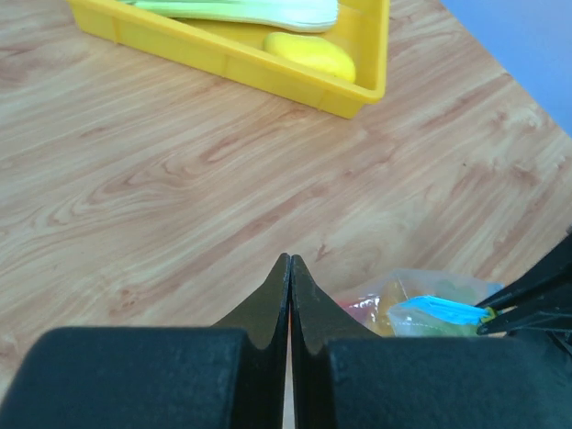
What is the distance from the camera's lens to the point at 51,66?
0.385m

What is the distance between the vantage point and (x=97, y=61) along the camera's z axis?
403 mm

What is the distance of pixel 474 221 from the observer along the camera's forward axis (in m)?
0.457

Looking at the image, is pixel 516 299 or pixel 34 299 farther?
pixel 34 299

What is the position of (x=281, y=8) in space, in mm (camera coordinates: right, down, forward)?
(-6, -267, 465)

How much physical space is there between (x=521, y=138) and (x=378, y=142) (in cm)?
26.4

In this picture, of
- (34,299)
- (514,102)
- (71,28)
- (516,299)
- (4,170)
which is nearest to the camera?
(516,299)

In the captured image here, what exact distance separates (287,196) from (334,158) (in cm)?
8.4

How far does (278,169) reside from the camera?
41.0 centimetres

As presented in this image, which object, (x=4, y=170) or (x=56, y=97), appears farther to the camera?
(x=56, y=97)

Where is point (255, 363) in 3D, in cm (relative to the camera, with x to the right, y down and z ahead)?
(-0.4, 1.8, 4.4)

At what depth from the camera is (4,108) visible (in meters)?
0.354

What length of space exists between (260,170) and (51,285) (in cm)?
22.5

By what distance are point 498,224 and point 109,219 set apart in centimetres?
46.5

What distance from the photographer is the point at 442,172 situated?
476mm

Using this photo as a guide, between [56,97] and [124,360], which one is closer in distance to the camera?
[124,360]

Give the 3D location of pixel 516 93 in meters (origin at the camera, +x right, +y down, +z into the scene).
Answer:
(0.390, -0.205, 0.594)

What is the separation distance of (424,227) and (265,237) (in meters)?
0.198

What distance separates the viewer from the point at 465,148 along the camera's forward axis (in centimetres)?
50.6

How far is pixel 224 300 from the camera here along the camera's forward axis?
0.337 metres

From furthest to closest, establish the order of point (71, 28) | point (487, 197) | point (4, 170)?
point (487, 197) → point (71, 28) → point (4, 170)

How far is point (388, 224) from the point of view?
16.51 inches

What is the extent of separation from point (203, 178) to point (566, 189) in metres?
0.535
